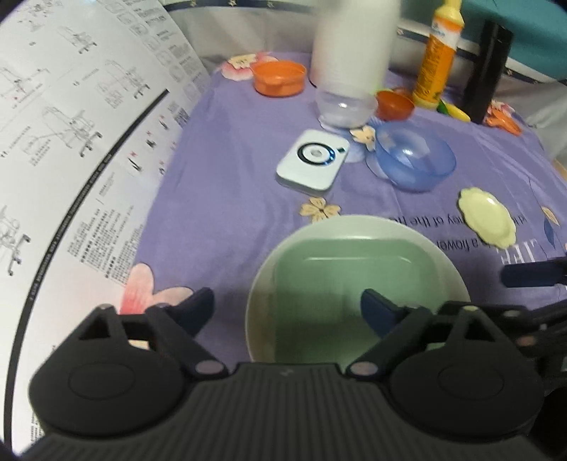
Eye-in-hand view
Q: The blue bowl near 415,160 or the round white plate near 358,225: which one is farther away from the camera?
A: The blue bowl is more distant.
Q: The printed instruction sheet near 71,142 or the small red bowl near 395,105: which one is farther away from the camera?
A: The small red bowl is more distant.
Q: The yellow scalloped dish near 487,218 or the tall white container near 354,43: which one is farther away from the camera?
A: The tall white container is more distant.
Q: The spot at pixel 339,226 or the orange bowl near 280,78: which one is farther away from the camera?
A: The orange bowl near 280,78 is more distant.
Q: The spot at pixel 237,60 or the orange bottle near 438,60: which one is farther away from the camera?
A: The spot at pixel 237,60 is more distant.
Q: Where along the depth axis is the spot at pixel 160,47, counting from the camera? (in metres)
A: Its depth is about 0.368 metres.
